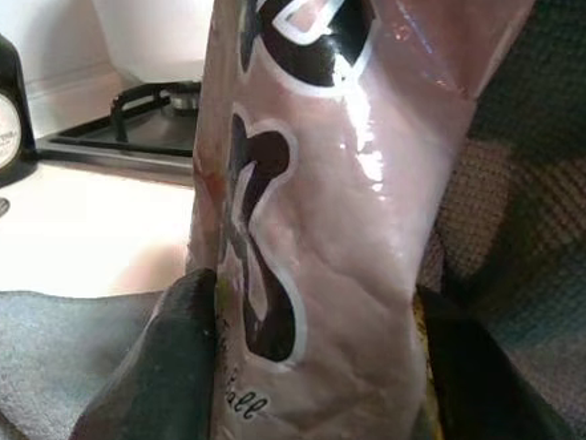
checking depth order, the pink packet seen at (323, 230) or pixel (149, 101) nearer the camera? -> Weighing the pink packet seen at (323, 230) against pixel (149, 101) for camera distance, the nearer is the pink packet seen at (323, 230).
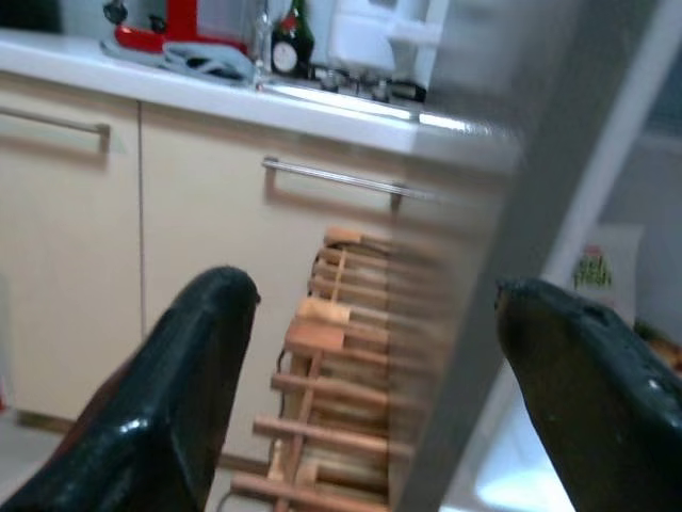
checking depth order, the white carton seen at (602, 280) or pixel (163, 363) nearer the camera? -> Weighing the white carton seen at (602, 280) against pixel (163, 363) for camera distance, the nearer is pixel (163, 363).
